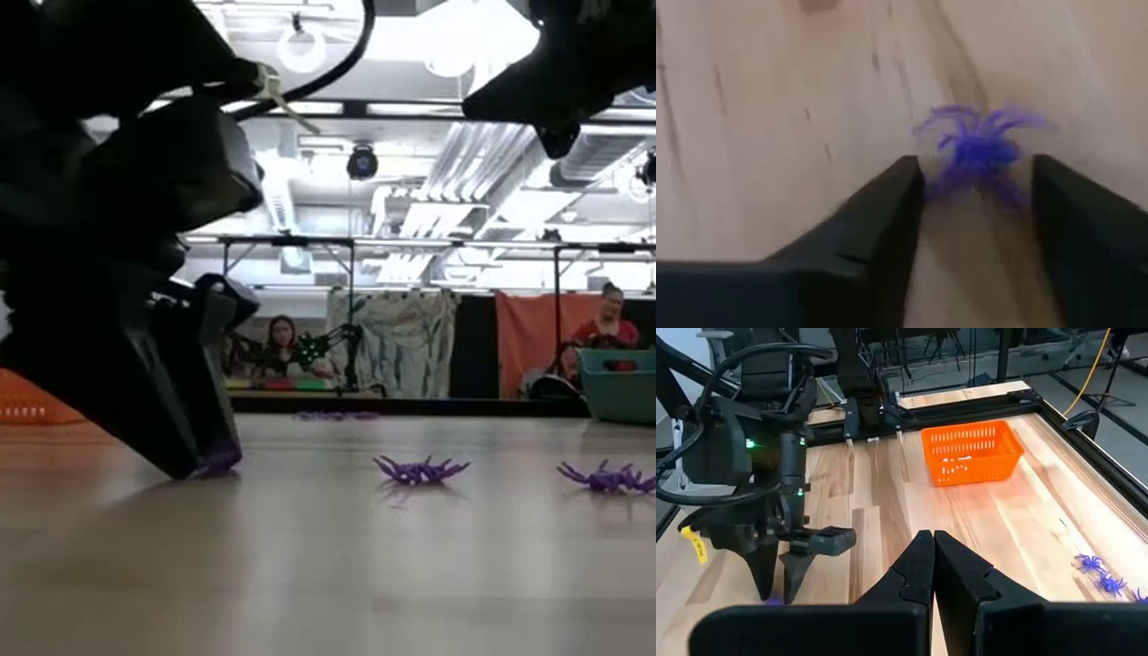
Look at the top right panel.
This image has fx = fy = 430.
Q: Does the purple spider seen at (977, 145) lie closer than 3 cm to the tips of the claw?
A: yes
